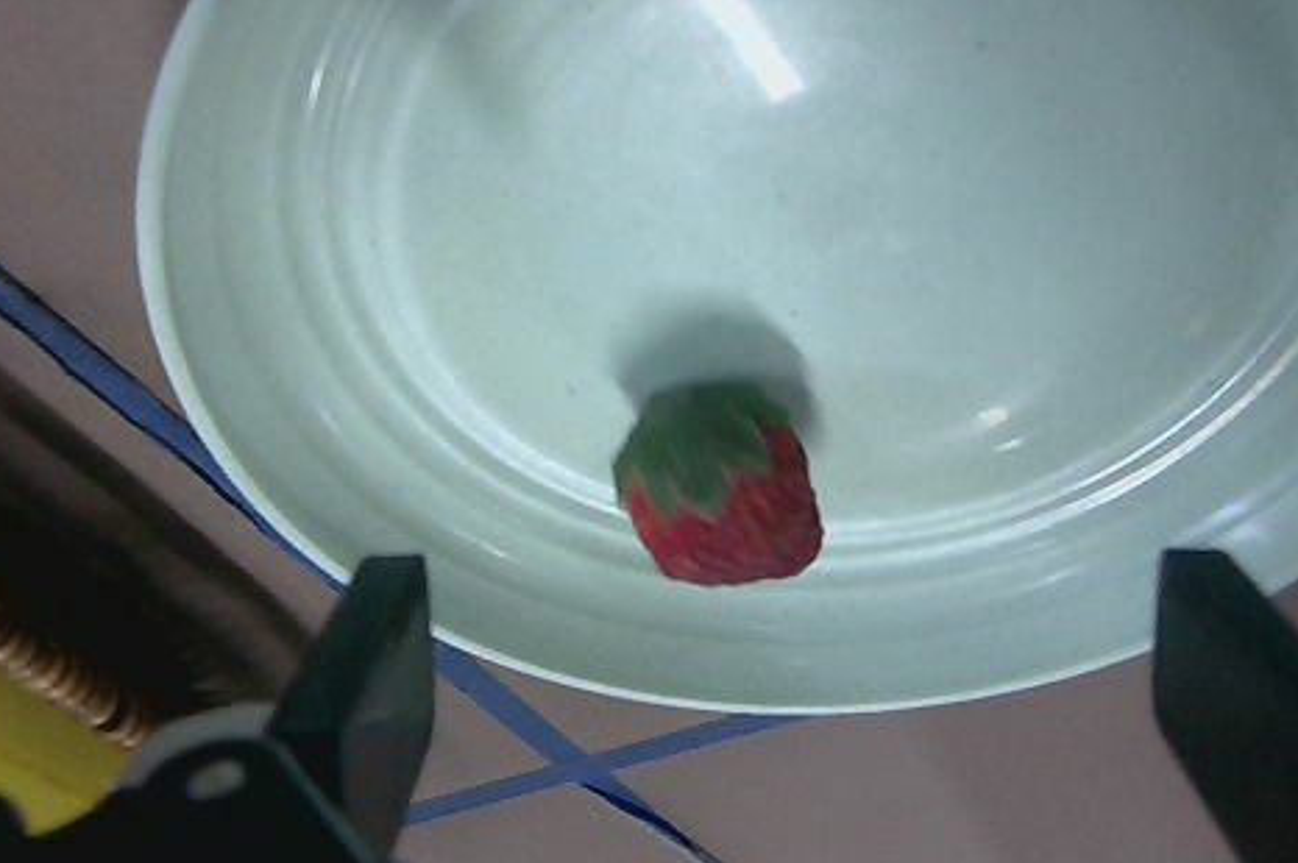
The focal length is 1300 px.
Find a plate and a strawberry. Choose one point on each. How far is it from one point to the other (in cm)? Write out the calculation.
Plate: at (984, 26), depth ≈ 17.0 cm
Strawberry: at (711, 466), depth ≈ 21.1 cm
Gap across the image ≈ 7.3 cm
Depth gap = 21.1 − 17.0 = 4.1 cm
Straight-line distance = √(gap across the image² + depth gap²) = √(7.3² + 4.1²) = 8.4 cm
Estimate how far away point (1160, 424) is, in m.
0.22
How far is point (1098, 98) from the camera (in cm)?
17.8
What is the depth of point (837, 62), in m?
0.17
